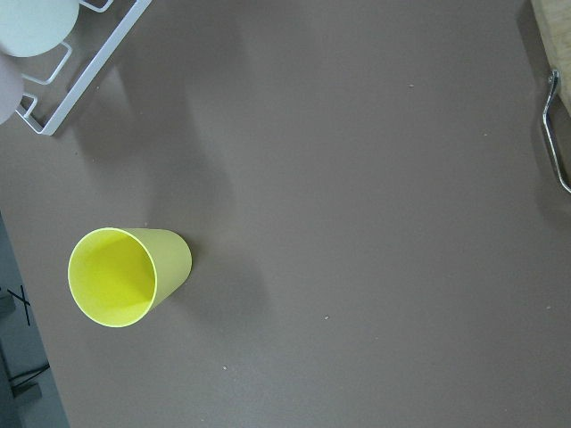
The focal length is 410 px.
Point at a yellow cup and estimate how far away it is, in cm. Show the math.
Pixel: (124, 275)
Opposite edges: (68, 276), (186, 279)
Apparent span = √((186 - 68)² + (279 - 276)²) = 118 px
True span ≈ 9.7 cm
Depth = focal length · true span / apparent span = 410 · 9.7 / 118 = 33.7 cm
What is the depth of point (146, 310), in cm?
31.1
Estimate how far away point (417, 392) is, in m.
0.350
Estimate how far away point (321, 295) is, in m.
0.363
